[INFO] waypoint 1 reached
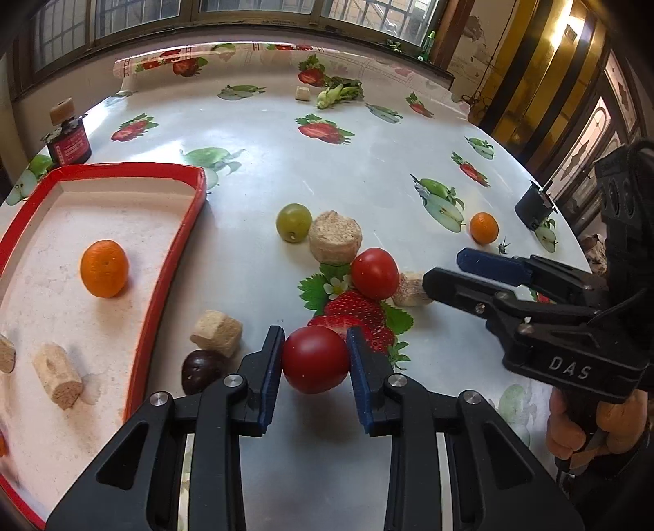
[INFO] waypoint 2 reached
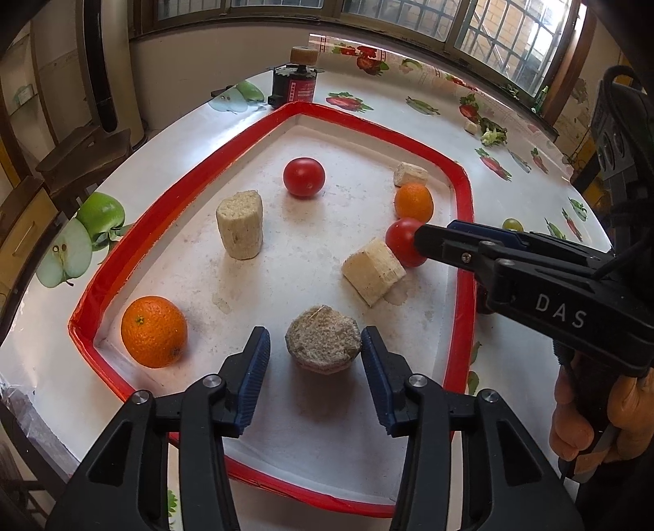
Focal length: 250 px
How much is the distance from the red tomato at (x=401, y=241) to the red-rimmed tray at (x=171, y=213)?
About 154 millimeters

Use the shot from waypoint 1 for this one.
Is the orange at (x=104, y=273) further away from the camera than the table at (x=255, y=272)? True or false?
False

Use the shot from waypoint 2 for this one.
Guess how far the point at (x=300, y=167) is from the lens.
About 173 millimeters

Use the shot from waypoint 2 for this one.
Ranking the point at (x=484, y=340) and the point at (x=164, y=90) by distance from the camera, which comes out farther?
The point at (x=164, y=90)

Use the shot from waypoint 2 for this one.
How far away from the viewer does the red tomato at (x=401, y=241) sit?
About 155 millimeters

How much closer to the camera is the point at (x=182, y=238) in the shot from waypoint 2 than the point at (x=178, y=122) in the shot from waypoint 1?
103 millimeters

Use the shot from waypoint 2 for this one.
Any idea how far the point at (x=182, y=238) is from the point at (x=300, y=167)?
About 98 millimeters

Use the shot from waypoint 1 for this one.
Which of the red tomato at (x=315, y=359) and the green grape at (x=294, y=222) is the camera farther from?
The green grape

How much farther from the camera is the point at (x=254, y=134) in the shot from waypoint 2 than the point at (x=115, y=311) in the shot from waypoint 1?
79 millimeters

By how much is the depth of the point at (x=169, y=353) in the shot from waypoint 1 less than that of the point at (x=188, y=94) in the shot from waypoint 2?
1127 millimeters

